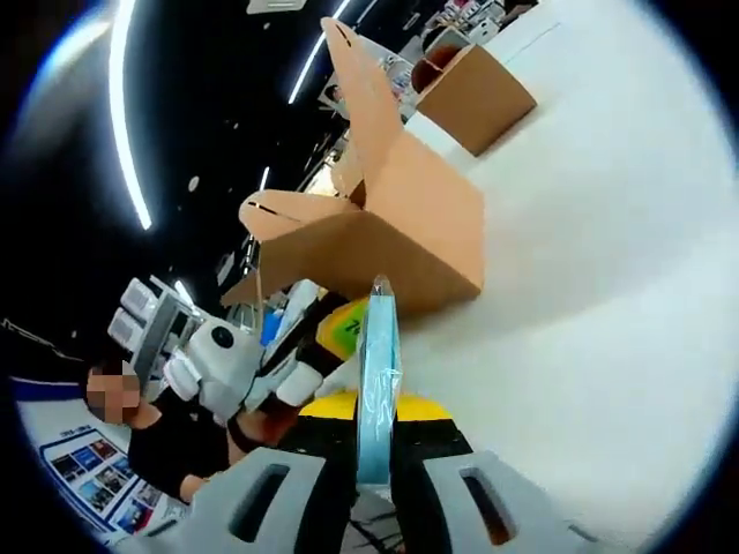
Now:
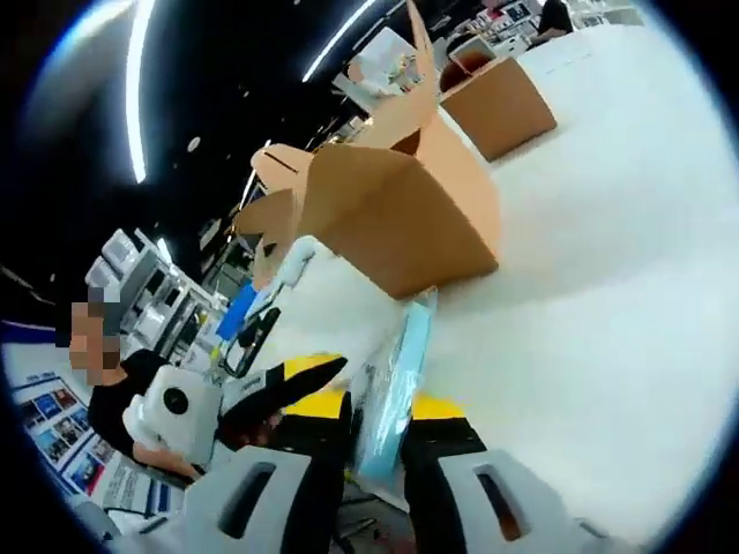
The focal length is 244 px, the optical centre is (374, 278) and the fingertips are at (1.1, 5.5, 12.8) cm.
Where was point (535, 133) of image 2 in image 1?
[517, 116]
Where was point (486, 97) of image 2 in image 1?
[459, 92]
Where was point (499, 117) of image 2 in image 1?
[476, 109]
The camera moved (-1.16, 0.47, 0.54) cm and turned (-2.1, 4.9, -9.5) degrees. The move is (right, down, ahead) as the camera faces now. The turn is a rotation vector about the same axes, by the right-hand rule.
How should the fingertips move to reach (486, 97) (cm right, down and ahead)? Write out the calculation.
Match in image 1: (459, 92)
Lens distortion: too large to triangulate
Estimated depth ≈ 15.9 cm
Right of the camera ≈ 10.3 cm
Down from the camera ≈ -16.6 cm
From the fingertips = (right, down, depth) − fingertips = (10.3, -16.6, 15.9) − (1.1, 5.5, 12.8) = (9.2, -22.1, 3.1) cm
Is that point where the fingertips would close? no
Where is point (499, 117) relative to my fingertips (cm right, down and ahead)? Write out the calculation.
Match in image 1: (476, 109)
Lens distortion: too large to triangulate
Estimated depth ≈ 17.0 cm
Right of the camera ≈ 11.8 cm
Down from the camera ≈ -15.2 cm
From the fingertips = (right, down, depth) − fingertips = (11.8, -15.2, 17.0) − (1.1, 5.5, 12.8) = (10.7, -20.7, 4.2) cm
Is that point where the fingertips would close? no
